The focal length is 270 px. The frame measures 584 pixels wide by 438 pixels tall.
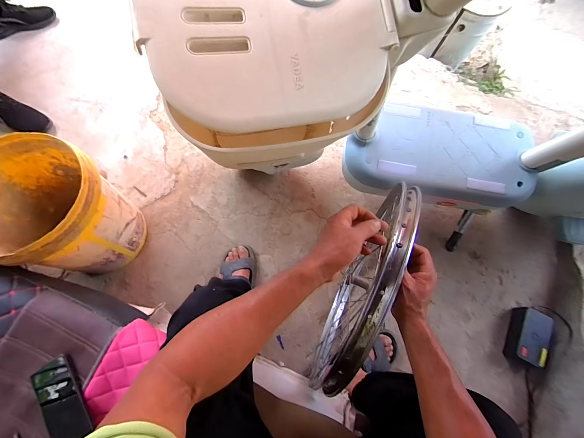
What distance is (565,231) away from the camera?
858mm

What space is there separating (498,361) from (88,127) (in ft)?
5.515

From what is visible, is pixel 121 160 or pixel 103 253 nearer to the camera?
pixel 103 253

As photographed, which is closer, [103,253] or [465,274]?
[103,253]

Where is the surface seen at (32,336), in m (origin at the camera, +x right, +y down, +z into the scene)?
(-0.518, 0.234, 0.548)

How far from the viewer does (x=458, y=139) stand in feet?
2.491

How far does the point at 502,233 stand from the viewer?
40.18 inches

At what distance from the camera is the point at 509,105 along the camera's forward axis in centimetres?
119.5

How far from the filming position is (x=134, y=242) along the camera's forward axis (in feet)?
2.872

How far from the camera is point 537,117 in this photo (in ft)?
3.870

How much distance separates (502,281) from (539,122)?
2.420 feet

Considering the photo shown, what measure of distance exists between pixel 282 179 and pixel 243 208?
0.179 metres

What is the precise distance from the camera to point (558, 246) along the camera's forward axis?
3.323 ft

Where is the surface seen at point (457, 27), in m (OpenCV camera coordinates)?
(0.702, -0.815, 1.167)

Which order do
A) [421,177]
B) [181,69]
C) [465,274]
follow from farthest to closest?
[465,274], [421,177], [181,69]

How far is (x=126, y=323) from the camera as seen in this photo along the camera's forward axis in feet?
1.888

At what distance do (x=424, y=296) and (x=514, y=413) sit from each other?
0.800 m

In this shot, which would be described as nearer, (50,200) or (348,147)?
(348,147)

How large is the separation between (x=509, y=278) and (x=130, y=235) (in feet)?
4.213

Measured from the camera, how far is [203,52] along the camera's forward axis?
1.065 feet

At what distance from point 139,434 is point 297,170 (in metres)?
0.896

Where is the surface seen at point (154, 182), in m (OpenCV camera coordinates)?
(-0.504, -0.133, 1.010)

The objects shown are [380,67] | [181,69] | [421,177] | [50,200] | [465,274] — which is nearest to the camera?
[181,69]
